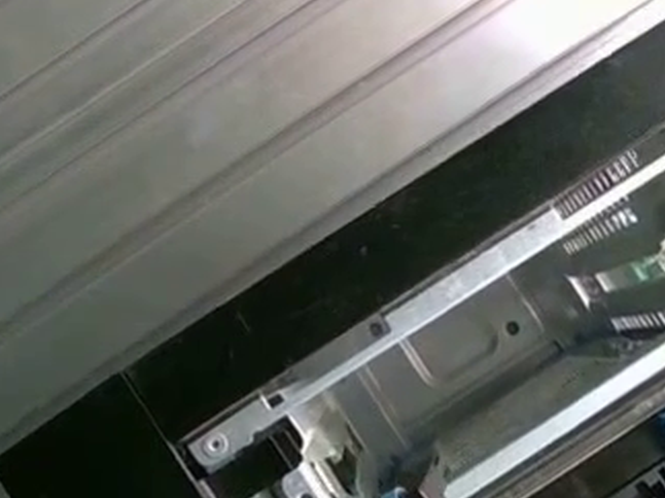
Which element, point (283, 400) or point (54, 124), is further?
point (54, 124)

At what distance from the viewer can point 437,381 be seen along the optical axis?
0.337 meters

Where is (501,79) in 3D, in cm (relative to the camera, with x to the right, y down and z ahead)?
(7.2, -7.1, 35.3)

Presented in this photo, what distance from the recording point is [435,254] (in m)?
0.171

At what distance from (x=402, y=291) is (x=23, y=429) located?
0.238 metres

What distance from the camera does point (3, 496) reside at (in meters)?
0.344

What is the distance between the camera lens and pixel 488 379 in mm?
336

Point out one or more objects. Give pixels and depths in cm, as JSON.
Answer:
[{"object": "disk", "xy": [610, 494], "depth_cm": 18.4}]

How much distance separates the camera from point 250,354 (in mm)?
171

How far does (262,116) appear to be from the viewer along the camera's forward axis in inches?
14.04

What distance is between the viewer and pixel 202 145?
0.356 meters

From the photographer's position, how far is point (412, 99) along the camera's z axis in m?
0.354

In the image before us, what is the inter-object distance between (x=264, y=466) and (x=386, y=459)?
167 millimetres

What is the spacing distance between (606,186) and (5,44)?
0.927 ft

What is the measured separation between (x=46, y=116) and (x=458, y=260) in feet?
0.808

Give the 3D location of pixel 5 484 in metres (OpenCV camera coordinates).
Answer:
(-0.069, 0.050, 0.170)

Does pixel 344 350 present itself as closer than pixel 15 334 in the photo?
Yes

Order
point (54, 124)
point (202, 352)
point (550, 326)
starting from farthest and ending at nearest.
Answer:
1. point (54, 124)
2. point (550, 326)
3. point (202, 352)
